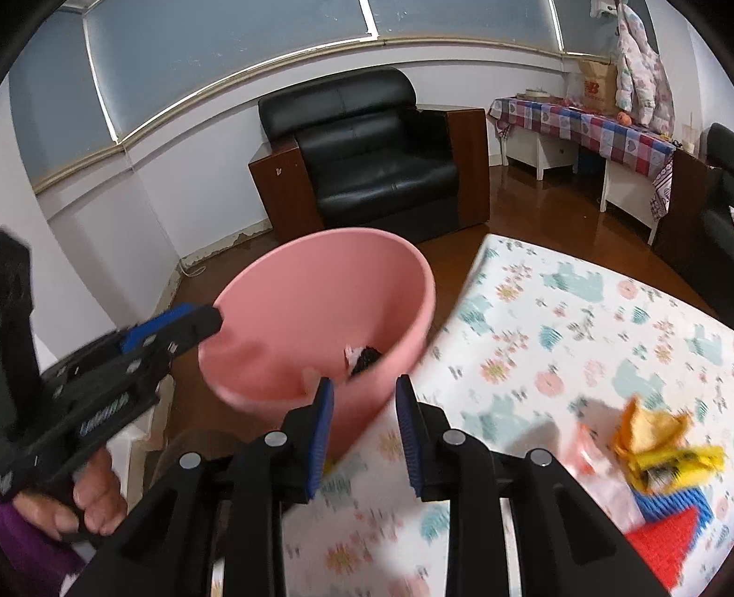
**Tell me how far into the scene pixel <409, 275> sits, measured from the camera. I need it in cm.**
Pixel <409, 275> lies at roughly 26.8 cm from the camera.

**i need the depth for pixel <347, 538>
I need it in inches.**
The distance between the lens and pixel <347, 538> is 5.0 in.

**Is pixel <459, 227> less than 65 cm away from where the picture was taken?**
no

